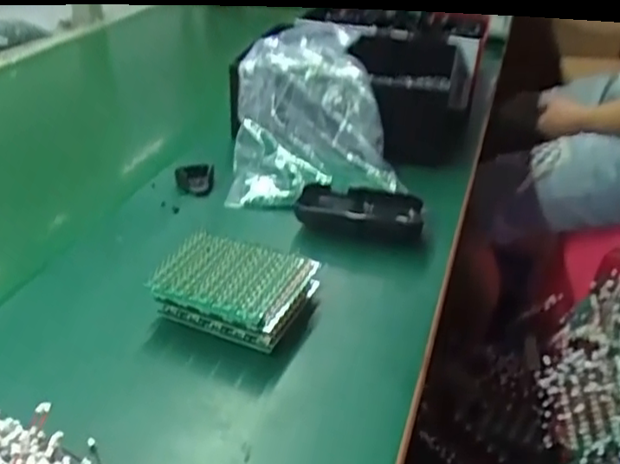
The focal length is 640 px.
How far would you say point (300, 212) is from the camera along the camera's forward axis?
0.551 meters

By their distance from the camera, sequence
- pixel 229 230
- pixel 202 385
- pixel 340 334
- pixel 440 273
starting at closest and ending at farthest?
pixel 202 385, pixel 340 334, pixel 440 273, pixel 229 230

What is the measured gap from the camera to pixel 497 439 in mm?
810

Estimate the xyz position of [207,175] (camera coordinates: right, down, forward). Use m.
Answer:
(-0.103, -0.057, 0.641)

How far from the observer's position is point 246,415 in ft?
1.247

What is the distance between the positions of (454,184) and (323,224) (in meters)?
0.269

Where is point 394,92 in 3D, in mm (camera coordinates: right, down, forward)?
(110, -183, 837)

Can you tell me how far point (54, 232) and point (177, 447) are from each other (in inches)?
47.68

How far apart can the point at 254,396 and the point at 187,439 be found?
2.03 inches

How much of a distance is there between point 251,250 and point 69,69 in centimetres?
88.0

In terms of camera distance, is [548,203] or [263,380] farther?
[548,203]

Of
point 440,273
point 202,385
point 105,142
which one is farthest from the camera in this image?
point 105,142

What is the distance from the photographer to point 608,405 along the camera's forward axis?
741 millimetres

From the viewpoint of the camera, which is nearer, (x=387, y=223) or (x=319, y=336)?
(x=319, y=336)

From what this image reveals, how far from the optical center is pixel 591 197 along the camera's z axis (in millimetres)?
1187

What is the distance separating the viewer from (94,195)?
1426 millimetres

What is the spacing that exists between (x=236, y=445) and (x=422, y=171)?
0.455 m

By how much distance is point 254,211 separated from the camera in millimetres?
603

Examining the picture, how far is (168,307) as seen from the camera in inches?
17.64

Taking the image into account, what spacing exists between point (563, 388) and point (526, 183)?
44.0cm

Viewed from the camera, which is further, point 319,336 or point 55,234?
point 55,234

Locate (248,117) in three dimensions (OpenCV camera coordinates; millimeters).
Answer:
(-66, -122, 678)

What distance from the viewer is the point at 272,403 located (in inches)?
15.56
